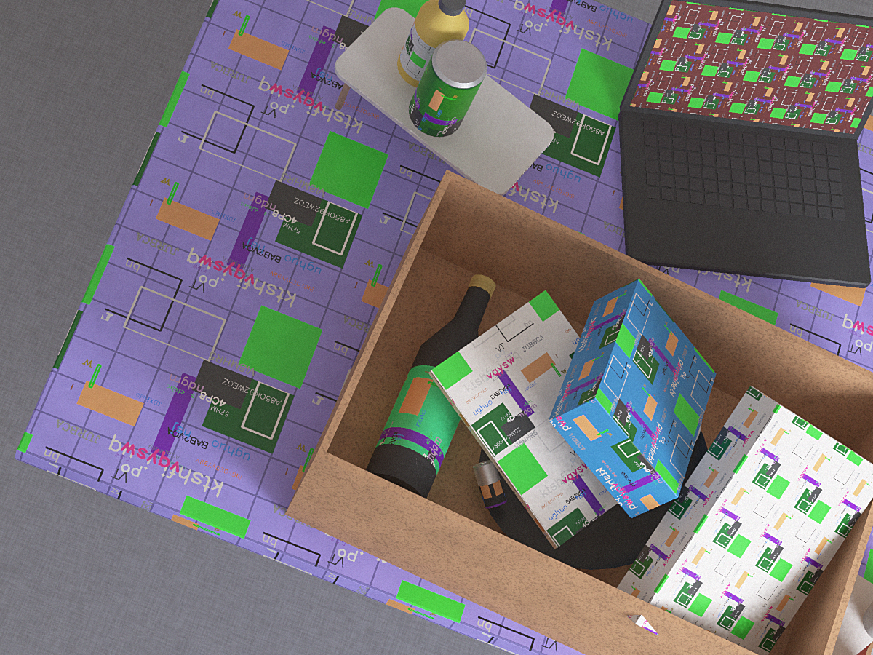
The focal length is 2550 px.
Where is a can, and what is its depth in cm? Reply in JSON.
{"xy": [447, 88], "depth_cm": 294.6}
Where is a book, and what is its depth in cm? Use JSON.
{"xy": [517, 411], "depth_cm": 285.5}
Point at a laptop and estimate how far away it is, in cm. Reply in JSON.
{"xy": [748, 142], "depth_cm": 323.8}
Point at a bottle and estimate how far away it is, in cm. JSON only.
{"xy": [425, 405], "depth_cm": 288.4}
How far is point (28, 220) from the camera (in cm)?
394.2
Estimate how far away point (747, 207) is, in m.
3.195
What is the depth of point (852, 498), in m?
2.850
